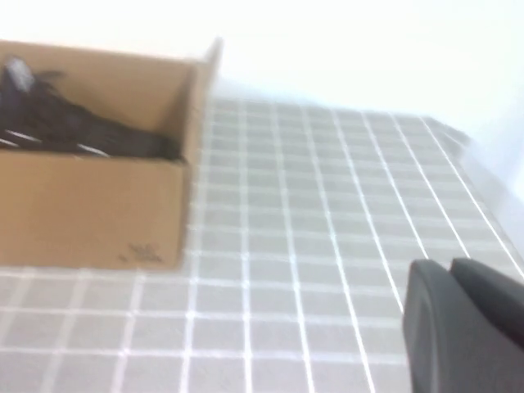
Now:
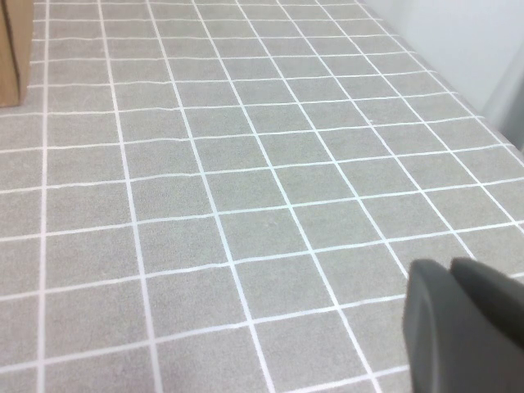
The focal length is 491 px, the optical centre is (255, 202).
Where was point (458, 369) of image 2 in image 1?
on the gripper
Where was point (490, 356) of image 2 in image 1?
on the gripper
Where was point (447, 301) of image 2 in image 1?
on the gripper
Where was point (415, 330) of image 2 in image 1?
on the gripper
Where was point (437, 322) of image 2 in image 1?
on the gripper
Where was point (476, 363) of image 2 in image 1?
on the gripper
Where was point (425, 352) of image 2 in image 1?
on the gripper
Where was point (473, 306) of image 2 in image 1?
on the gripper
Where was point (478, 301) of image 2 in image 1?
on the gripper
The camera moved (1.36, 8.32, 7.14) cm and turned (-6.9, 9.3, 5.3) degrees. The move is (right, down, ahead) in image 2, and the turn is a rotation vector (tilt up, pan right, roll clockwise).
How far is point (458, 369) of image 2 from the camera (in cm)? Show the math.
Same point in image 1: it moves with the camera, so can't triangulate
Estimated depth ≈ 7.3 cm
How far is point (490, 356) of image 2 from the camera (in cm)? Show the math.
Same point in image 1: it moves with the camera, so can't triangulate
Estimated depth ≈ 7.6 cm
